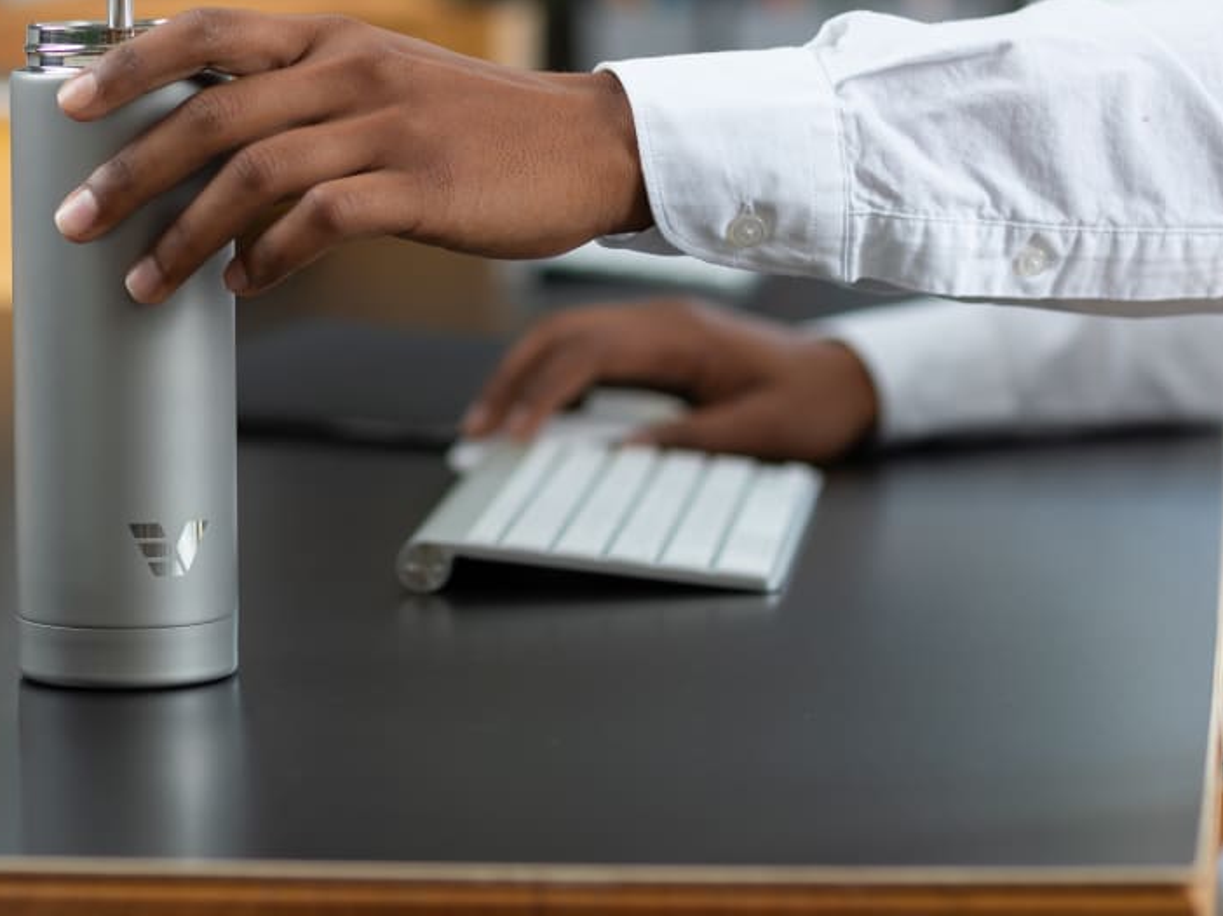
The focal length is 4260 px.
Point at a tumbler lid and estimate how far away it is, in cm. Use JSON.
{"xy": [75, 40], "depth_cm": 129.7}
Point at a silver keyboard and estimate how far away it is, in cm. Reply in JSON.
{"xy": [619, 516], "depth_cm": 153.9}
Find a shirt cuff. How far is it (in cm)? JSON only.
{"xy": [741, 159], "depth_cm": 136.5}
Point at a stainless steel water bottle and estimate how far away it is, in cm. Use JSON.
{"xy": [117, 401], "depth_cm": 129.8}
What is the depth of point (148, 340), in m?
1.295
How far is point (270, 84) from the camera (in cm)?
129.9
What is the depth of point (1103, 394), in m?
1.781
